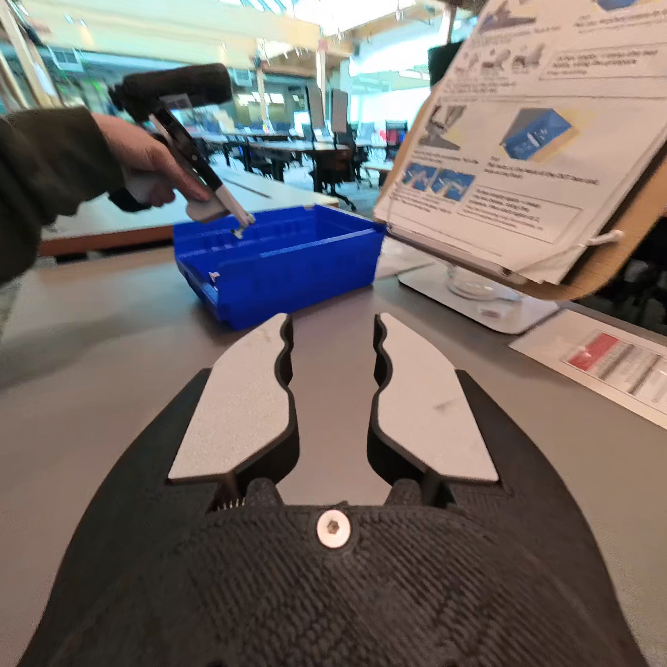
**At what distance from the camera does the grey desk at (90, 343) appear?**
~0.360 meters.

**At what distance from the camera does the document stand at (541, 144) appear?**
~0.313 meters.

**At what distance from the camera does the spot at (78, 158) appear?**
~0.273 meters.

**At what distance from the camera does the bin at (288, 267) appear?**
~0.374 meters.

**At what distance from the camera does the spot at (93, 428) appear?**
~0.260 meters.

